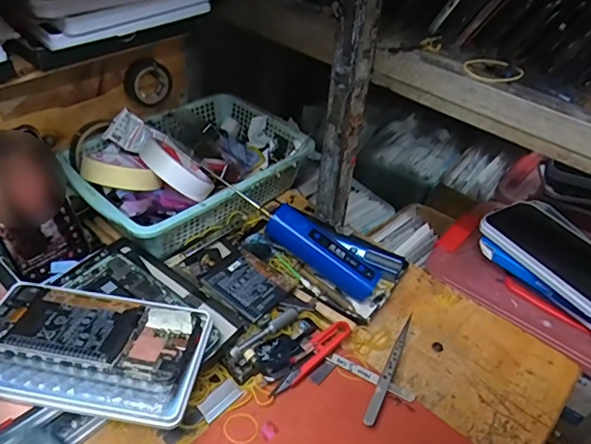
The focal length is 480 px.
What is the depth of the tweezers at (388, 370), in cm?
46.2
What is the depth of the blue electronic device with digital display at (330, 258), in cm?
52.4
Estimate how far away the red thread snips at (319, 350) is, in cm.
45.6
